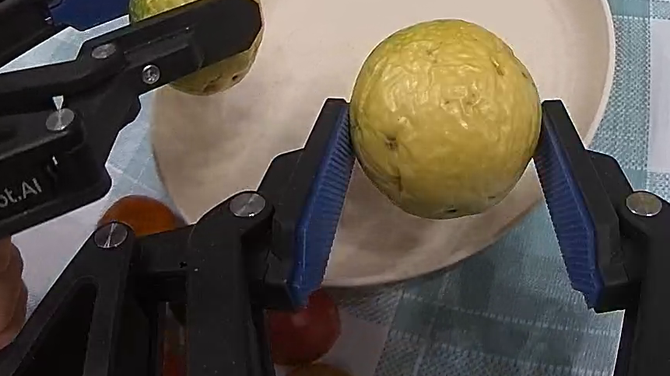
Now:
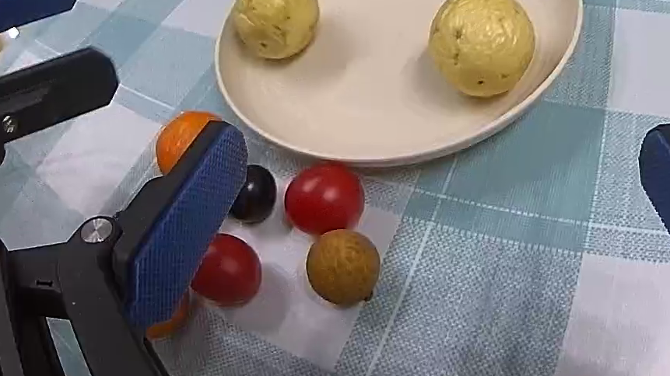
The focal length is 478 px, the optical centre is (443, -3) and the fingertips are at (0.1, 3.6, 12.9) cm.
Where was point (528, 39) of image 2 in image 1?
[524, 102]
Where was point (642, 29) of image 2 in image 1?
out of view
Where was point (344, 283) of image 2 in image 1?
out of view
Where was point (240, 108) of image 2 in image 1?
[175, 190]
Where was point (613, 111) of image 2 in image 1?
[656, 172]
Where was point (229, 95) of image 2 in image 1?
[167, 176]
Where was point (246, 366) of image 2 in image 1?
out of view
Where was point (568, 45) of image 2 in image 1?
[598, 78]
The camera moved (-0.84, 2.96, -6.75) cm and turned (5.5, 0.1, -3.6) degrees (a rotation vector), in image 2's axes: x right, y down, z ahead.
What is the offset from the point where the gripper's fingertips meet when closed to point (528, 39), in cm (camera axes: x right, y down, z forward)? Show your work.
Match in image 1: (524, 102)
Lens distortion: small
Corrected for the turn = (524, 102) rotated by (-5.5, -0.1, 3.6) degrees = (517, 156)
Parallax in y = 156 - 39 = 117 px
Pixels from centre = 156 - (-3) = 159 px
Depth = (focal length × move down - pixels from centre × move ahead) / parallax = (478 × 2.96 - 159 × (-6.75)) / 117 = (1414.88 - (-1073.25)) / 117 = 2488.13 / 117 = 21.3 cm
Right of the camera = (x - centre x) × depth / focal length = (528 - 443) × 21.3 / 478 = 3.8 cm
Down from the camera = (y - centre y) × depth / focal length = (39 - (-3)) × 21.3 / 478 = 1.9 cm
From the fingertips = (right, down, depth) - fingertips = (3.8, 1.9, 21.3) - (0.1, 3.6, 12.9) = (3.7, -1.7, 8.4) cm
Would the fingertips close on that exact spot? no
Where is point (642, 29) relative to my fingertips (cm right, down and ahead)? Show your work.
Match in image 1: out of view, so can't triangulate
Depth by eye ≈ 25.9 cm
Right of the camera ≈ 11.5 cm
Down from the camera ≈ 1.9 cm
From the fingertips = (right, down, depth) - fingertips = (11.5, 1.9, 25.9) - (0.1, 3.6, 12.9) = (11.4, -1.7, 13.0) cm
Would the fingertips close on that exact spot? no
